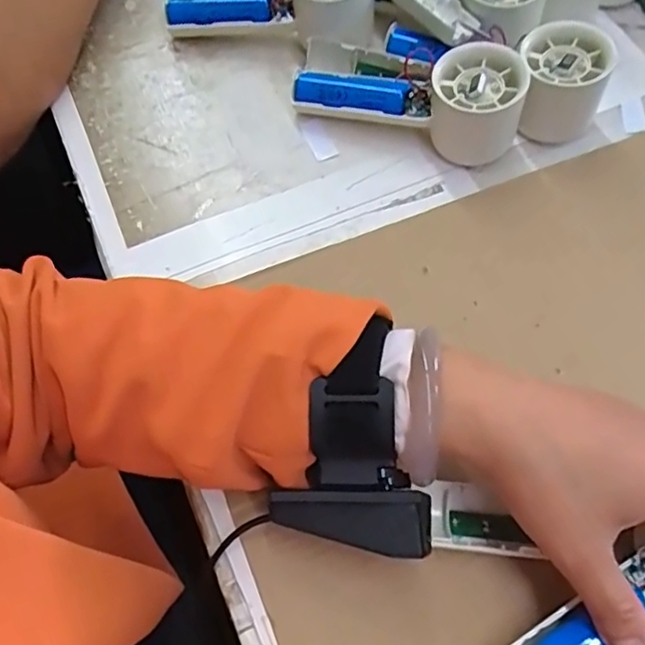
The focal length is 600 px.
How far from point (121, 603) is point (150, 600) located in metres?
0.034

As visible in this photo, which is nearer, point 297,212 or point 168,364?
point 168,364

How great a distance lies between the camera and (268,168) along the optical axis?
400 mm

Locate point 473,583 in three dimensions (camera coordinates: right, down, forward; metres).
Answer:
(0.074, 0.128, 0.294)

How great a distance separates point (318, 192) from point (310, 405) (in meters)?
0.188

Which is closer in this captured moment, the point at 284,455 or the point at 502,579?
the point at 284,455

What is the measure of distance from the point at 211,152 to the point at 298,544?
10.15 inches

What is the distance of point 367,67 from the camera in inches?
16.72

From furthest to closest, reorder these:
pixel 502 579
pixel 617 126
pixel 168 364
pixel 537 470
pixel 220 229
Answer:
pixel 617 126 > pixel 220 229 > pixel 502 579 > pixel 168 364 > pixel 537 470

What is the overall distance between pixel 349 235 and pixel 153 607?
238 mm

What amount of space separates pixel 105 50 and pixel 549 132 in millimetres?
329

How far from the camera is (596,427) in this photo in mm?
241

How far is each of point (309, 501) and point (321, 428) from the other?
3.7cm

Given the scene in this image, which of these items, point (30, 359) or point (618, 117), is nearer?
point (30, 359)

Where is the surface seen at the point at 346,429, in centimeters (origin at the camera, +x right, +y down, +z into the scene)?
(1.0, 4.5, 25.6)

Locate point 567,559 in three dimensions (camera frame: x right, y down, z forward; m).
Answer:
(0.098, 0.095, 0.240)

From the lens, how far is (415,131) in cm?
41.1

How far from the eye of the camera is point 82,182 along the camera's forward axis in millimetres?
392

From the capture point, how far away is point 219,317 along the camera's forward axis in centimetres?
26.5

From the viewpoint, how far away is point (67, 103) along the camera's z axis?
41.7 cm

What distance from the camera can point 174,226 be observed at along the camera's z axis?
38.1cm

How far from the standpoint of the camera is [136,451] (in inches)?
10.56

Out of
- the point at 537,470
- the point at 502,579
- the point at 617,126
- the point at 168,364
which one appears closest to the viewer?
the point at 537,470
